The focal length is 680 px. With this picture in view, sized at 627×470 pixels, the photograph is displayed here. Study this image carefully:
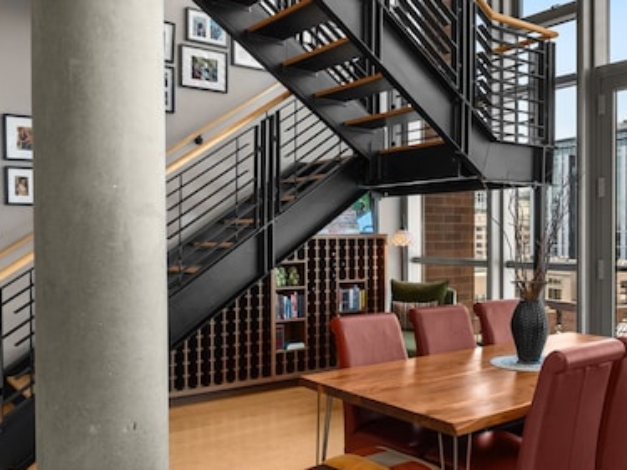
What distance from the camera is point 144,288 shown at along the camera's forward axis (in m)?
2.92

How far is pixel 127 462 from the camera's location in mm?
2857

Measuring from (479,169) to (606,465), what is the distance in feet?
7.27

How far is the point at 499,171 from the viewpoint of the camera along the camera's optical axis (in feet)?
15.0

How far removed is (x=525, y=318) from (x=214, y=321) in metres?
3.26

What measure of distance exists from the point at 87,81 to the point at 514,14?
4601mm

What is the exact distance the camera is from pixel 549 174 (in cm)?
490

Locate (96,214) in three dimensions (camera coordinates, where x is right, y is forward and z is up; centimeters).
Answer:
(-86, 282, 8)

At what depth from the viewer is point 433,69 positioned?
4.17 metres

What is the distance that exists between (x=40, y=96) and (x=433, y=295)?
434 cm

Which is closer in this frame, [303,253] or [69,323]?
[69,323]

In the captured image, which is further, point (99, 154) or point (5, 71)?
point (5, 71)

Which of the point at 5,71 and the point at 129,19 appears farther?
the point at 5,71

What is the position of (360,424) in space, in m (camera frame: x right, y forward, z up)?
(0.24, 3.40, -0.94)

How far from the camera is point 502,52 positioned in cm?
506

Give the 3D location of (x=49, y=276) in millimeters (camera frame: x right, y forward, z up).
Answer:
(-1053, 2863, -168)

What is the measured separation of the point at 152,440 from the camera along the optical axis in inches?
115

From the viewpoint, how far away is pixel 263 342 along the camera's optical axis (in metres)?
6.26

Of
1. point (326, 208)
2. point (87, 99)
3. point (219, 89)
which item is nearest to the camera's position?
point (87, 99)

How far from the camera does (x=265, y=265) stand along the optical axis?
188 inches

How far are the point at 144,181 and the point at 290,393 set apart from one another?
3638 mm

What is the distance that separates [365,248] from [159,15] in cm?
430

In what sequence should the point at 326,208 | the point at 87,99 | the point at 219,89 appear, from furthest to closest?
1. the point at 219,89
2. the point at 326,208
3. the point at 87,99
